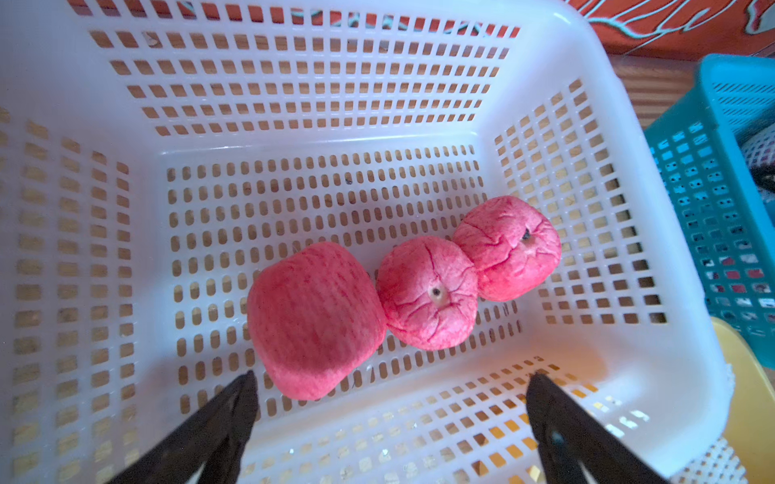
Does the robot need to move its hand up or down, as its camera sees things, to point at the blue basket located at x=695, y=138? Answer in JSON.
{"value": "up"}
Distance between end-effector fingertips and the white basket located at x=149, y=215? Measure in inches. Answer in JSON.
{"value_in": 7.7}
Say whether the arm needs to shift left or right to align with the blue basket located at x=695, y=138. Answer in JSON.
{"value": "right"}
